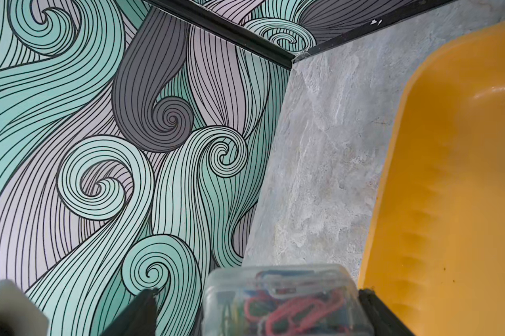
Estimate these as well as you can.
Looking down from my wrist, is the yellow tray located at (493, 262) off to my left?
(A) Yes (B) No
(B)
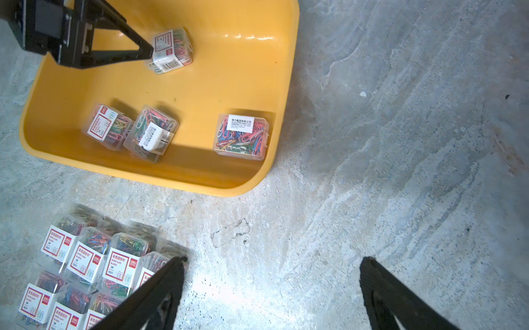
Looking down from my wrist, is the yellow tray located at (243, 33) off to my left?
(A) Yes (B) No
(A)
